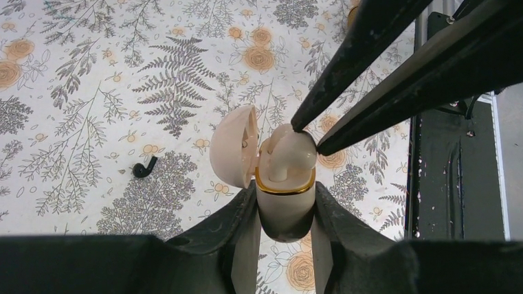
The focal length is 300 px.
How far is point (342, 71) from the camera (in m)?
0.080
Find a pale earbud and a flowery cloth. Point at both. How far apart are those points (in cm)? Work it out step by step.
Pale earbud: at (293, 154), depth: about 10.3 cm
Flowery cloth: at (133, 58), depth: about 39.0 cm
Gap across the image: about 24.4 cm
Depth gap = 39.0 - 10.3 = 28.7 cm
Total distance = sqrt(gap across the image^2 + depth gap^2) = sqrt(24.4^2 + 28.7^2) = 37.7 cm
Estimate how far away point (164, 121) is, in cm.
36.4
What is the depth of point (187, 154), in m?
0.353
